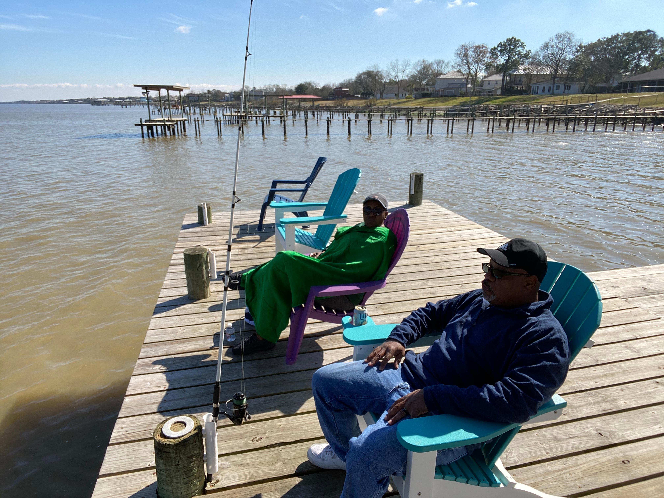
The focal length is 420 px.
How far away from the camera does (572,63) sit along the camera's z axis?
68750mm

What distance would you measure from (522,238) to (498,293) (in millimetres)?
240

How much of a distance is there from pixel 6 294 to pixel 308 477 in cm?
610

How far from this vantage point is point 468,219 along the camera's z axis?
7.37 meters

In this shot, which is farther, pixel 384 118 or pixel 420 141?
pixel 384 118

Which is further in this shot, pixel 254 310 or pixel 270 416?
pixel 254 310

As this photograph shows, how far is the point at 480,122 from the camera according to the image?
4559 centimetres

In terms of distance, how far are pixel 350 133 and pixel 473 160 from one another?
1685 cm

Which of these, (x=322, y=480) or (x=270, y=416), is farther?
(x=270, y=416)

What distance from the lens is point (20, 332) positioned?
5094 mm

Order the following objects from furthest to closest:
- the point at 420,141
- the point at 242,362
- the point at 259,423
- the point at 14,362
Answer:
the point at 420,141 > the point at 14,362 > the point at 242,362 > the point at 259,423

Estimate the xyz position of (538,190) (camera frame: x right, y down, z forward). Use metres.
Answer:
(6.37, -1.81, 13.05)

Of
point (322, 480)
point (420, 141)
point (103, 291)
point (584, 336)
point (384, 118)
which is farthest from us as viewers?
point (384, 118)

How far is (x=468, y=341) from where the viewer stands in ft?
5.71

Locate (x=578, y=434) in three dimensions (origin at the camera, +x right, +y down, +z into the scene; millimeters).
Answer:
(1394, 1047, 2391)

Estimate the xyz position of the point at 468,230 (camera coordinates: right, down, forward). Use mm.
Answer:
(2003, -274, 6211)

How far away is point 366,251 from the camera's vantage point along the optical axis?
10.1 ft

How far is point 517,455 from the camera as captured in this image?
7.35 ft

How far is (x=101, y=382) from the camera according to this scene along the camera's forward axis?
4164 mm

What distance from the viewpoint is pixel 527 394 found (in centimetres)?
146

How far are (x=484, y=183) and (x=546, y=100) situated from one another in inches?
2037

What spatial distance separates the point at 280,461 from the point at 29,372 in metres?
3.57

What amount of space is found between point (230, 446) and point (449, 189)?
12.5 m
